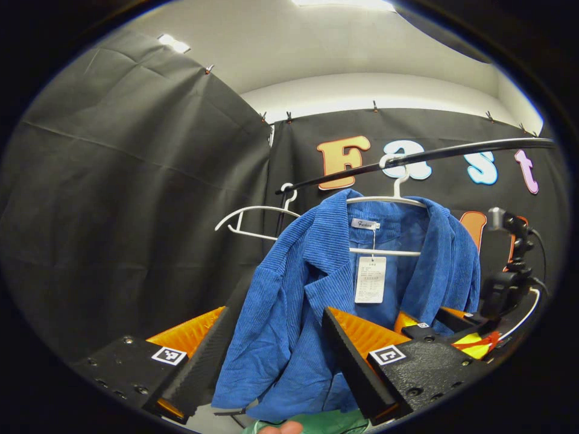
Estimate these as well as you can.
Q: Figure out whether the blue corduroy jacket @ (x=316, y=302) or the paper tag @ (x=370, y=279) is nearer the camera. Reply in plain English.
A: Between the paper tag @ (x=370, y=279) and the blue corduroy jacket @ (x=316, y=302), the one closer to the camera is the blue corduroy jacket.
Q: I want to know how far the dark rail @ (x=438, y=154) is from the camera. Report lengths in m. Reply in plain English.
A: The camera sees the dark rail @ (x=438, y=154) at a depth of 0.229 meters.
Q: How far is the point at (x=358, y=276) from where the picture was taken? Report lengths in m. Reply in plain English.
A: The camera's distance to the point at (x=358, y=276) comes out to 0.283 meters.
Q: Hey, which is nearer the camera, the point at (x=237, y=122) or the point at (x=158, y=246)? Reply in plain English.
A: Comparing how far the point at (x=237, y=122) and the point at (x=158, y=246) are from the camera, the nearer is the point at (x=158, y=246).
